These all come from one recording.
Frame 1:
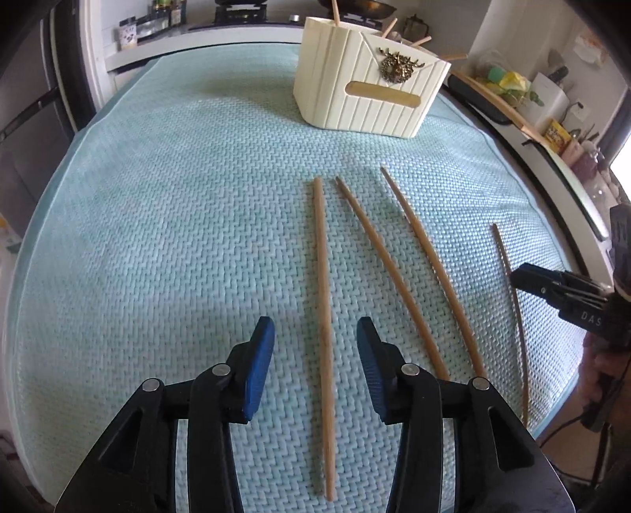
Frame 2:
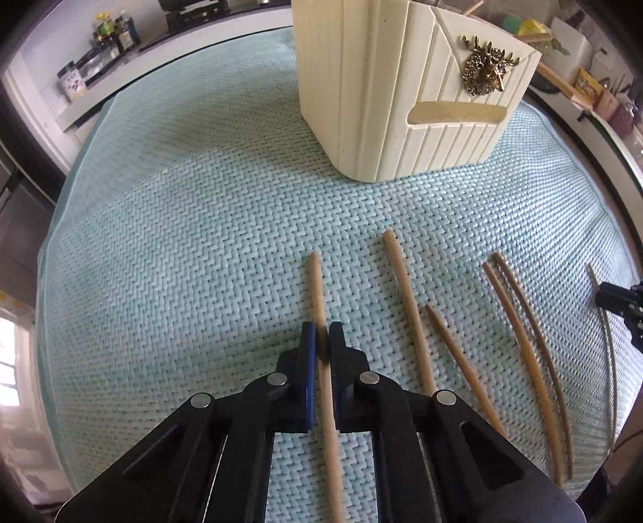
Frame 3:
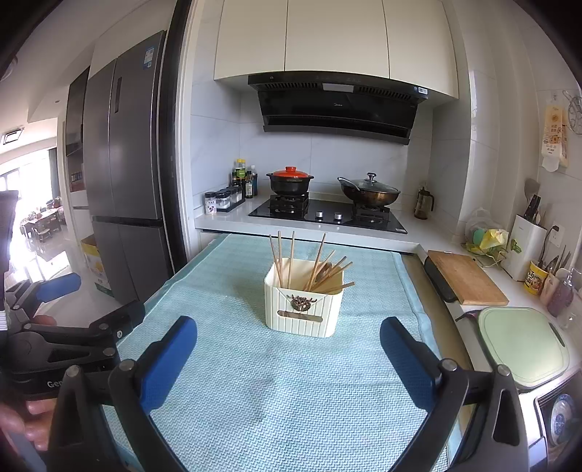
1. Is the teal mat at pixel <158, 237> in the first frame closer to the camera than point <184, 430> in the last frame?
yes
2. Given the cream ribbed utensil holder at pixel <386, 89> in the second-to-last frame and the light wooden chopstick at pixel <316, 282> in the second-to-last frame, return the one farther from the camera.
light wooden chopstick
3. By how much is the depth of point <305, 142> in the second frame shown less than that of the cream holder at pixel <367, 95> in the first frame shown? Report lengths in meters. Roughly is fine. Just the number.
0.03
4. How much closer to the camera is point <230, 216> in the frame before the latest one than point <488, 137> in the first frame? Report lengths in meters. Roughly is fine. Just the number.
0.22
